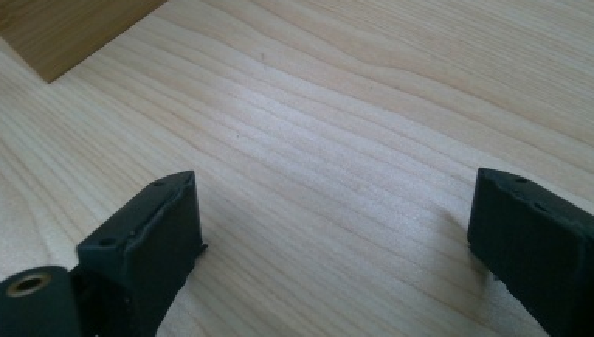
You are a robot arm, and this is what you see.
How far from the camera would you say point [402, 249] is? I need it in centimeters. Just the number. 9.8
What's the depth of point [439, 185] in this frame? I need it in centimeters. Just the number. 10.7
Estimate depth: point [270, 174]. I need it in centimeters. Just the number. 11.1
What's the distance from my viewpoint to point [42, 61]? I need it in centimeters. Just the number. 12.5
